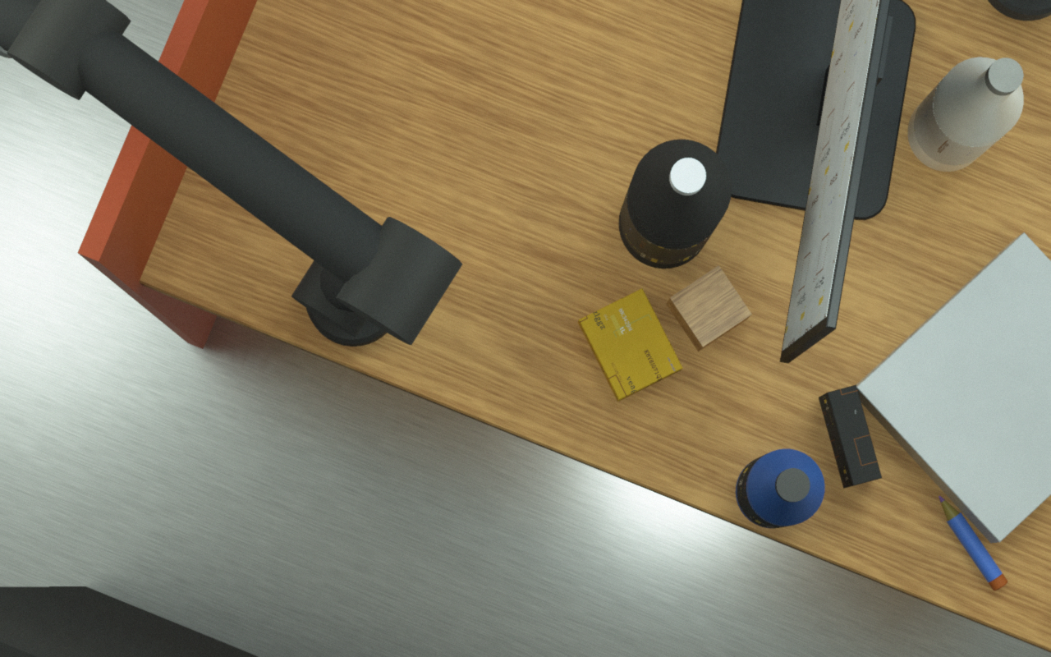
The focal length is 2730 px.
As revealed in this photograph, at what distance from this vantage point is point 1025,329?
257.7 centimetres

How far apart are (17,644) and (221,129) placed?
42.9cm

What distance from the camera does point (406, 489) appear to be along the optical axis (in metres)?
3.242

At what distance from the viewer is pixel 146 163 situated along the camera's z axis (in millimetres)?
2408

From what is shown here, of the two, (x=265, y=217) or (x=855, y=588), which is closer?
(x=265, y=217)

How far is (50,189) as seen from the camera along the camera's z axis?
10.723 ft

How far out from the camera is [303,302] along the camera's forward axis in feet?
7.998

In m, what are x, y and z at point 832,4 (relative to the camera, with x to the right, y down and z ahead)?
(0.297, -0.313, 2.642)

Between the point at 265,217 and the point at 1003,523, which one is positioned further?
the point at 1003,523

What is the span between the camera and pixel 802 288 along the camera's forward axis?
93.57 inches

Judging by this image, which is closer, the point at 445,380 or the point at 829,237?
the point at 829,237

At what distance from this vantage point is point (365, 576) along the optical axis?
3.231 metres

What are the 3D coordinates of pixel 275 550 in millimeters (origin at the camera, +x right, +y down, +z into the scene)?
(-296, 263, 3232)

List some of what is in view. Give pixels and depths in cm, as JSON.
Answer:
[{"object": "box", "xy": [850, 436], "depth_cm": 254.3}, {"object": "marker", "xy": [974, 546], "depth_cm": 258.9}]

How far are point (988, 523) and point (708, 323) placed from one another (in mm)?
322

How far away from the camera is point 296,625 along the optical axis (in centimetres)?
322.5

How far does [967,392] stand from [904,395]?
0.196 feet

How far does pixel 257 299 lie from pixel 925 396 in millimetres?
642
